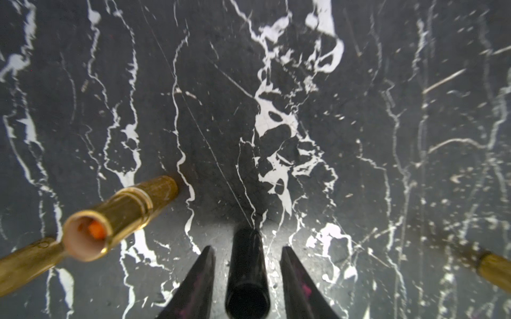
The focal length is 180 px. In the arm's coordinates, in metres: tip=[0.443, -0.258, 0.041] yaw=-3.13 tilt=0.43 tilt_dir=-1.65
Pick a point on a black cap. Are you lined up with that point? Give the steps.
Black cap: at (247, 273)
Going straight down, the gripper lands at: (250, 256)
Offset right in the picture ≈ -0.002 m
Offset up in the picture ≈ 0.001 m
Picture right, in the arm's axes = (cos(yaw), sin(yaw)) = (cos(-3.13), sin(-3.13)) = (-1.000, -0.012)
Picture up, in the arm's axes = (-sin(yaw), cos(yaw)) = (0.012, -1.000)
Move = offset right · picture right + offset up · picture up = -0.002 · (-1.000, -0.012) + 0.001 · (0.012, -1.000) = (0.002, -0.001) m
Target = tip + move = (0.443, -0.258) + (0.002, -0.001) = (0.445, -0.259) m
Distance to move = √(0.002² + (-0.001)²) = 0.002 m
Lined up (within 0.02 m)? 0.002 < 0.02, so yes
